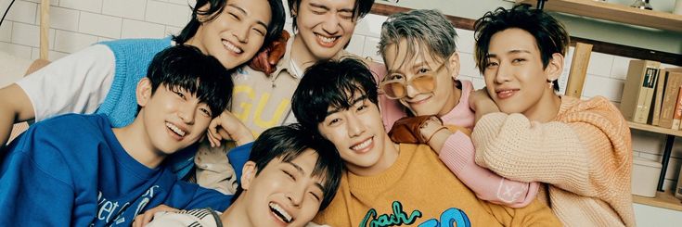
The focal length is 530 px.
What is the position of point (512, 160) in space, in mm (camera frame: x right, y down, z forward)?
(446, 123, 1372)

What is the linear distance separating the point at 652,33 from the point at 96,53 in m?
3.25

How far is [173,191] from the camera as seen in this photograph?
165cm

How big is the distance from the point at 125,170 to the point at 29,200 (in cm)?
27

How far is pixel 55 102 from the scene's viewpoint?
1.50 metres

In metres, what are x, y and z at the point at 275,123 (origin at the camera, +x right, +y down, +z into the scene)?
(-0.23, 0.04, 1.82)

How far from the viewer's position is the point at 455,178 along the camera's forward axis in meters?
1.57

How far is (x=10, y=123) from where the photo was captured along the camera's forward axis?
1.36 metres

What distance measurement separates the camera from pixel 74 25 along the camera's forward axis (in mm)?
3477

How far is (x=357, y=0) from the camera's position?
1837 millimetres

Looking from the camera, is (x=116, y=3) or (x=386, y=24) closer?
(x=386, y=24)

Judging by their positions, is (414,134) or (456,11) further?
(456,11)

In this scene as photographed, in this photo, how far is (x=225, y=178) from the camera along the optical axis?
185 centimetres

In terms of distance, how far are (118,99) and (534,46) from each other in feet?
4.34

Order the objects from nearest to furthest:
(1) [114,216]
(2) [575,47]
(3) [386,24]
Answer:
(1) [114,216] < (3) [386,24] < (2) [575,47]

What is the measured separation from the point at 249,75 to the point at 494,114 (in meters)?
0.84

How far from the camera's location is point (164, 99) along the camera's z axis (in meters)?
1.54

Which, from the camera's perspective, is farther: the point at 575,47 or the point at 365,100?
the point at 575,47

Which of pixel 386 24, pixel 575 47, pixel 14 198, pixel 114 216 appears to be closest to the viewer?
pixel 14 198

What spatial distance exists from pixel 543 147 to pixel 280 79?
35.9 inches

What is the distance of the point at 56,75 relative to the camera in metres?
1.50

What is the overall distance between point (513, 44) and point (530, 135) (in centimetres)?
41

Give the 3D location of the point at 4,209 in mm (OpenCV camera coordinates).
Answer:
(-777, 223, 1219)
